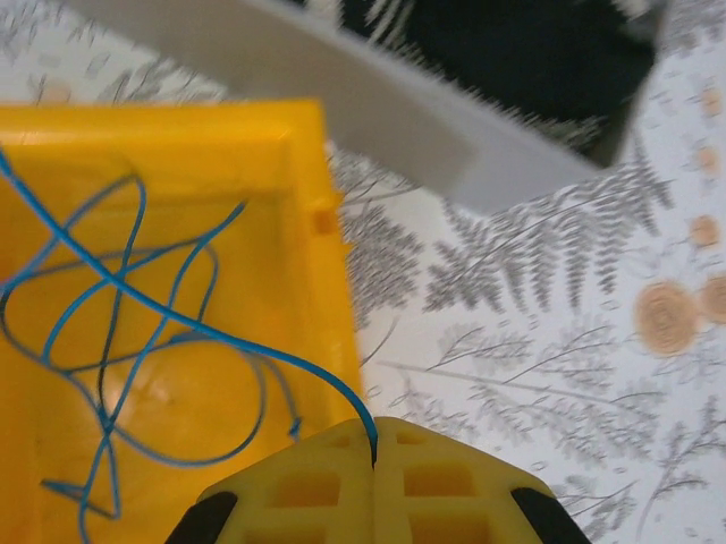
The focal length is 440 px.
Seen from the camera, which is farther off, the spot at (533, 160) or the spot at (689, 128)? Answer: My answer is the spot at (689, 128).
Seen from the camera, which is farther off, the spot at (492, 217) or the spot at (258, 224)? Answer: My answer is the spot at (492, 217).
Seen from the camera, which is farther off, the spot at (531, 180) or the spot at (421, 40)? Answer: My answer is the spot at (531, 180).
Measure the straight-line distance from the spot at (533, 160) to the spot at (421, 40). In cm, please. Answer: Somewhere around 5.3 cm.
i need the depth for the spot at (441, 42)
In cm, please. Answer: The spot at (441, 42) sits about 13.1 cm away.
